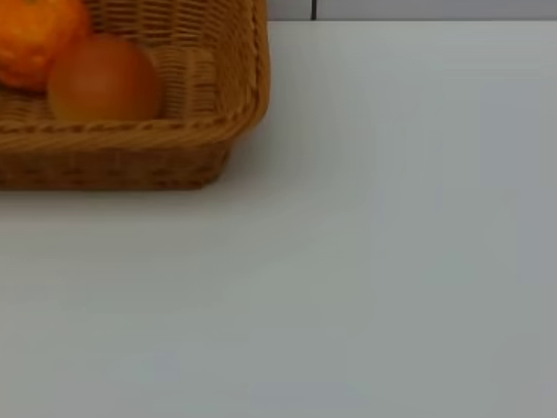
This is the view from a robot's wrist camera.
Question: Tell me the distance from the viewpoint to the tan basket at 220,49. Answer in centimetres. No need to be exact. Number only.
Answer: 61

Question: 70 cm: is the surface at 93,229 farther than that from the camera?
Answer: No

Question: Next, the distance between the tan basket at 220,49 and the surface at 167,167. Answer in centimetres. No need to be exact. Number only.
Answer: 13

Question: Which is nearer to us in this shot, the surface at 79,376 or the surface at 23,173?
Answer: surface at 79,376

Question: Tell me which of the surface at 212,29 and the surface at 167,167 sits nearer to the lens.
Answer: surface at 167,167

